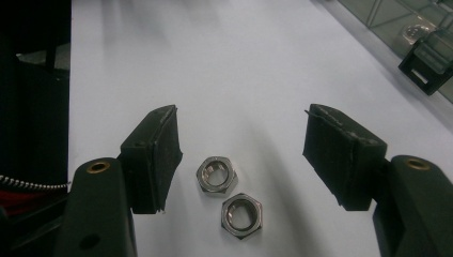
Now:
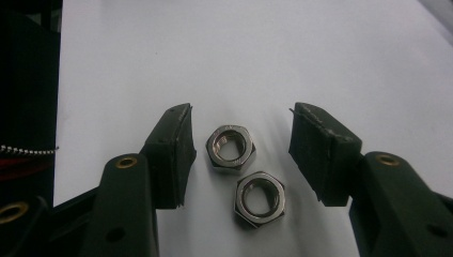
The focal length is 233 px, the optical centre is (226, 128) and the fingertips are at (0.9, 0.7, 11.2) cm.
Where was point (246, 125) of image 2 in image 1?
[231, 156]
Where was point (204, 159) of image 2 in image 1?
[196, 185]
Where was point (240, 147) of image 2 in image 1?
[224, 174]
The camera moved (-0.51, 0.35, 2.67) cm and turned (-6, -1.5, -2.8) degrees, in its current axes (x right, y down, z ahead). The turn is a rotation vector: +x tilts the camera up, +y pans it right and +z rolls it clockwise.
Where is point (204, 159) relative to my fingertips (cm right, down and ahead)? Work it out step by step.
Same point in image 1: (196, 185)
Lens distortion: small
Corrected for the turn = (196, 185) rotated by (6, 1.5, 2.8) degrees = (201, 158)
Disparity in x = 201 - 204 = -3 px, too small to triangulate
Depth ≈ 11.8 cm
Right of the camera = (x - centre x) * depth / focal length = (204 - 226) * 11.8 / 233 = -1.1 cm
Down from the camera = (y - centre y) * depth / focal length = (159 - 128) * 11.8 / 233 = 1.6 cm
From the fingertips = (right, down, depth) - fingertips = (-1.1, 1.6, 11.8) - (0.9, 0.7, 11.2) = (-2.0, 0.9, 0.6) cm
If I closed now, would that point be between the fingertips? maybe
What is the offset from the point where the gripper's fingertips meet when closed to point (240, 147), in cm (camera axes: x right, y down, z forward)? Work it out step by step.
Same point in image 1: (224, 174)
Lens distortion: small, but the shift is too small to rely on once the turn is undone
Depth ≈ 11.6 cm
Right of the camera = (x - centre x) * depth / focal length = (240 - 226) * 11.6 / 233 = 0.7 cm
Down from the camera = (y - centre y) * depth / focal length = (147 - 128) * 11.6 / 233 = 0.9 cm
From the fingertips = (right, down, depth) - fingertips = (0.7, 0.9, 11.6) - (0.9, 0.7, 11.2) = (-0.2, 0.2, 0.4) cm
If I closed now, would that point be between the fingertips? yes
